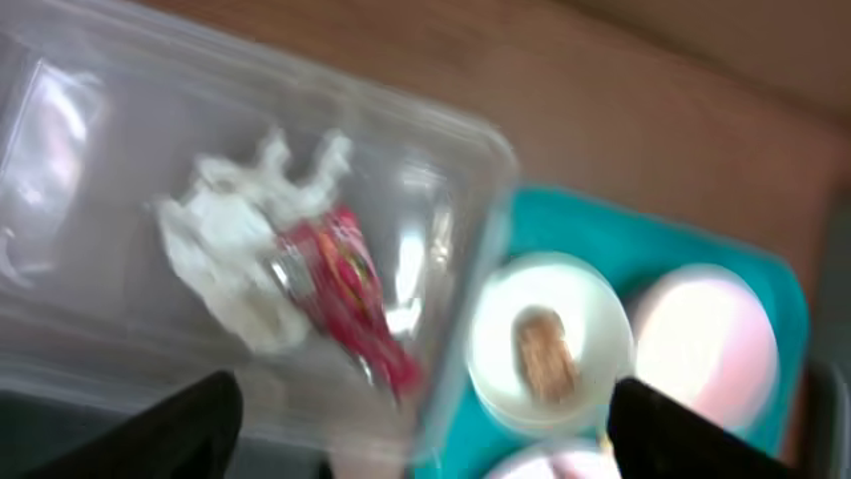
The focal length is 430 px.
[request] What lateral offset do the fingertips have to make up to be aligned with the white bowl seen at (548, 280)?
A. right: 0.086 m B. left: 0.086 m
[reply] A
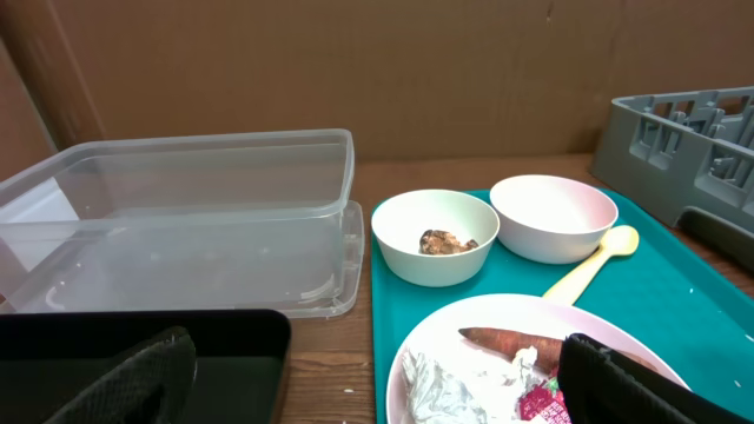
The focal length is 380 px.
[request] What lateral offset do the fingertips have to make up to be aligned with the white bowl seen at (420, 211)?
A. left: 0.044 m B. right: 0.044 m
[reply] B
